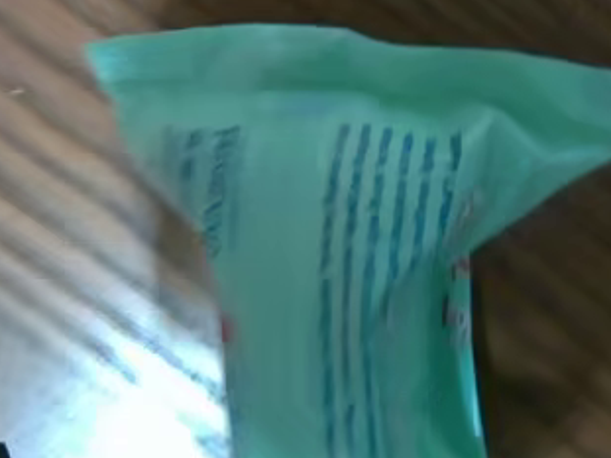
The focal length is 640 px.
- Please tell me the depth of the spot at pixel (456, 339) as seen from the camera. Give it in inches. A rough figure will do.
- I'd say 5 inches.
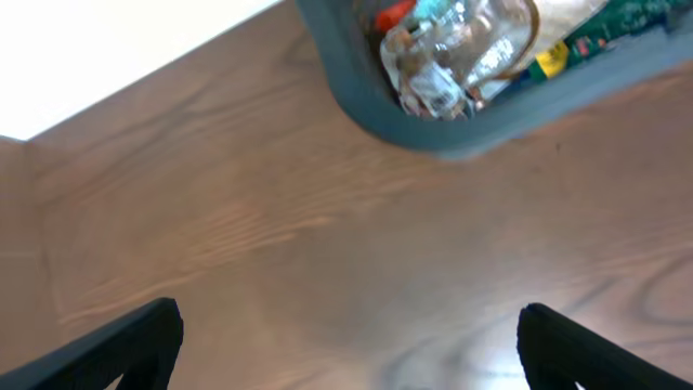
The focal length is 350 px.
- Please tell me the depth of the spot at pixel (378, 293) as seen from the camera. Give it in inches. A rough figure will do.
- I'd say 18 inches.
